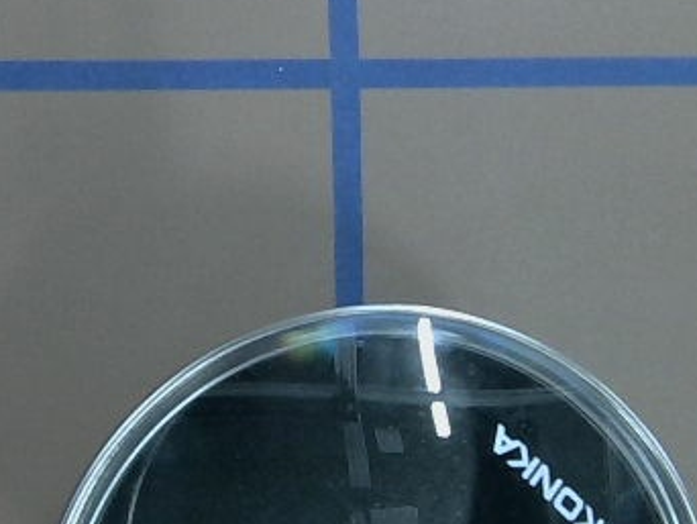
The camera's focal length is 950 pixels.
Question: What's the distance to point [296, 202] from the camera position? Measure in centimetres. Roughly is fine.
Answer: 33 cm

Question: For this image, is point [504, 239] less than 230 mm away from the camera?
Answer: no

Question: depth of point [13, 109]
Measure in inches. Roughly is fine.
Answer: 12 in

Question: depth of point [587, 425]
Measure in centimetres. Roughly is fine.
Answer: 26 cm

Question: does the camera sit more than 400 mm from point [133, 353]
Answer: no

